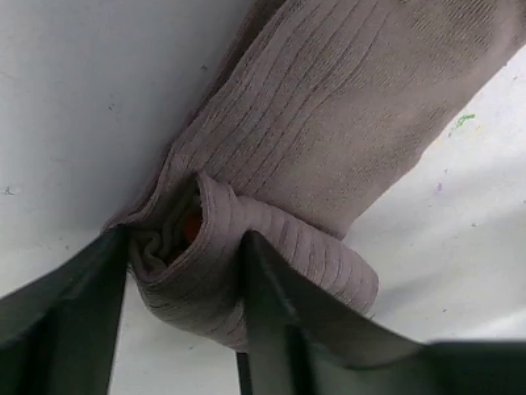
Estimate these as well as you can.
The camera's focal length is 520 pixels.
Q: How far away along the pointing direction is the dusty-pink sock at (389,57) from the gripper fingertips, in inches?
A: 1.1 in.
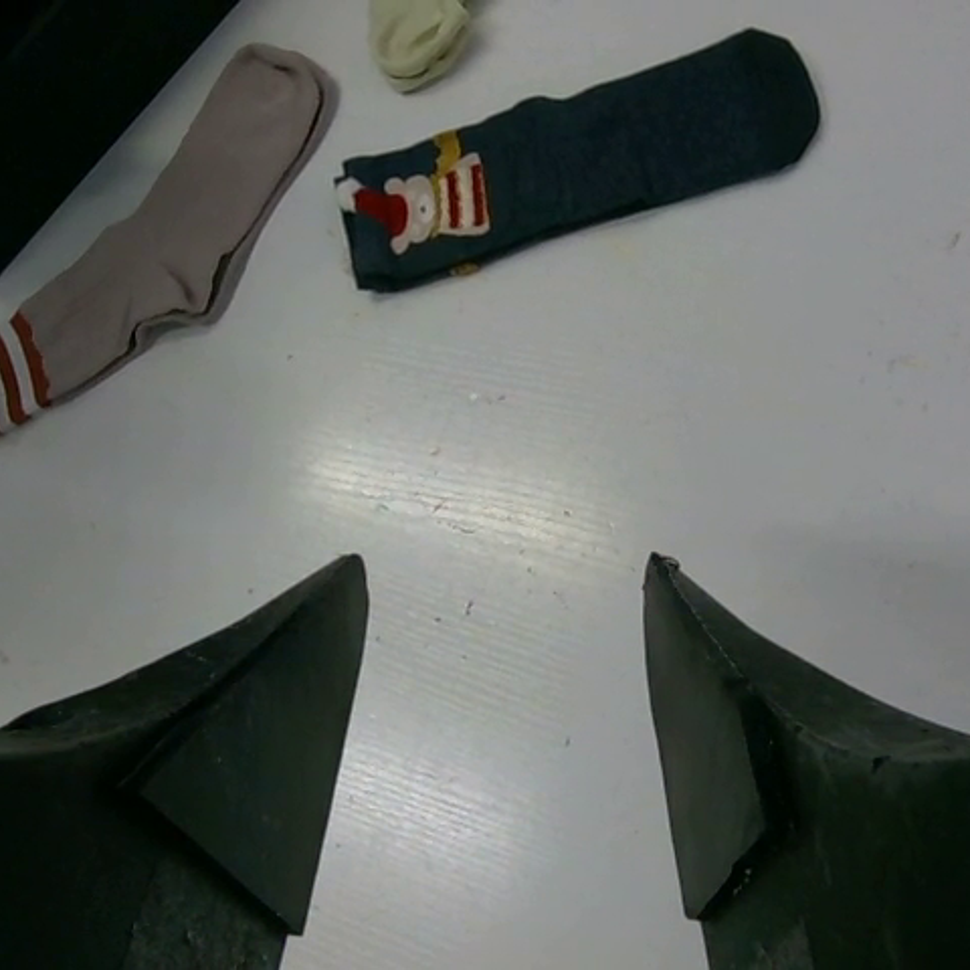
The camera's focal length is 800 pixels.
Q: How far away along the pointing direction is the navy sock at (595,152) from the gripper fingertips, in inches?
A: 12.0 in.
